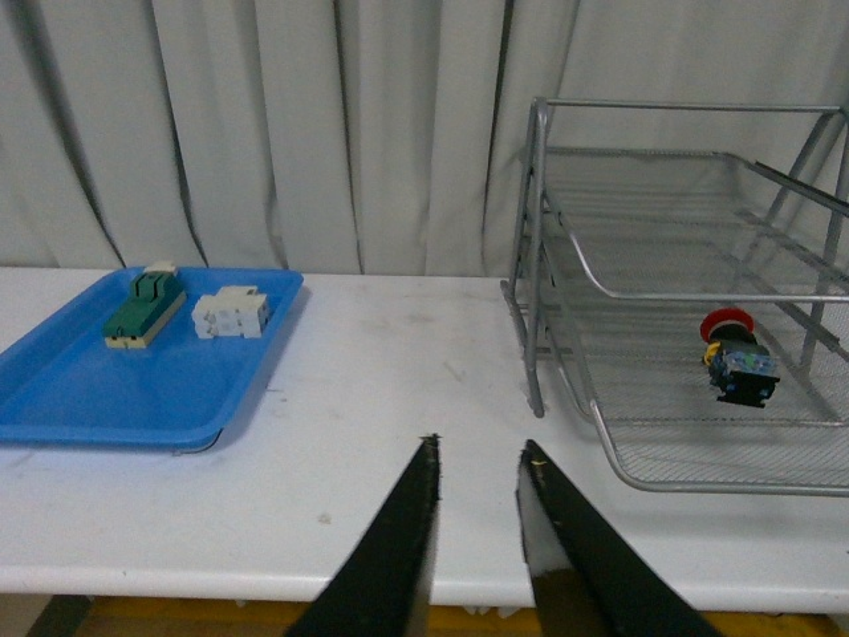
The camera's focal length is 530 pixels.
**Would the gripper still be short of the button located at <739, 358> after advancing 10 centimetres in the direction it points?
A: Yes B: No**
A

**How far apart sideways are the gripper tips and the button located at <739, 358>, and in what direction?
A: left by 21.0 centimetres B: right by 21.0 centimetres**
B

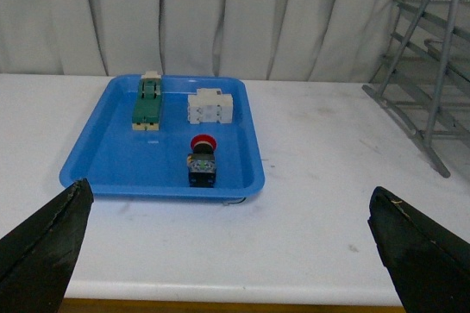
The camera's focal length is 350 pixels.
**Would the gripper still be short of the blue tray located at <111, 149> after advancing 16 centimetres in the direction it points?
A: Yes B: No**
A

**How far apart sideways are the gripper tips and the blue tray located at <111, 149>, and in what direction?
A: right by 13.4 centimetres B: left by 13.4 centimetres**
B

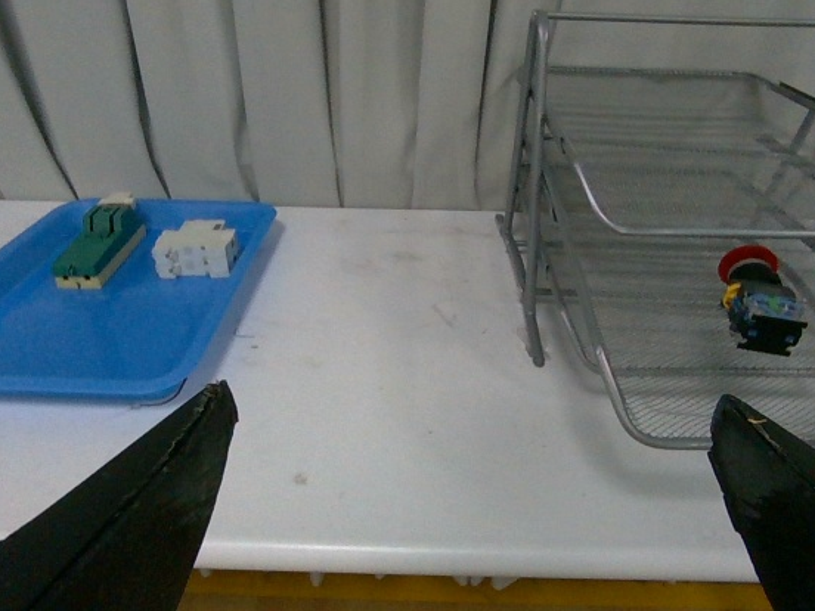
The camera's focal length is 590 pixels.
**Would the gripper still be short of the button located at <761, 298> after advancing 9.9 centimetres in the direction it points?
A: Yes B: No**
A

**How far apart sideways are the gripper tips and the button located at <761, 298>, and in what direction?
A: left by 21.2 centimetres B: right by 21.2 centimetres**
B

